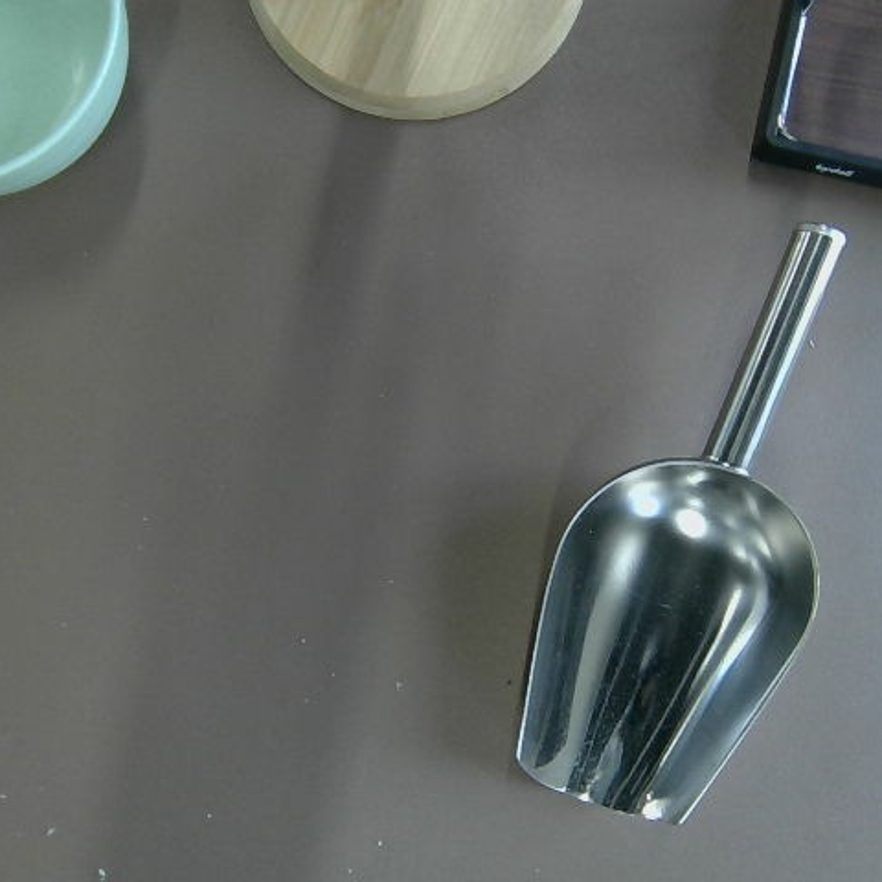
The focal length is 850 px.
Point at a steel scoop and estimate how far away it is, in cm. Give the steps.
Pixel: (678, 605)
Opposite edges: (625, 474), (817, 570)
Size in pixels = sqrt((817 - 625)^2 + (570 - 474)^2) = 215 px
Real size: about 7.8 cm
Depth = focal length * real size / size in pixels = 850 * 7.8 / 215 = 30.8 cm
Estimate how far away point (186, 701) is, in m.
0.350
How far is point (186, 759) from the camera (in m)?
0.349
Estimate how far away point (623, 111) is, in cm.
36.8
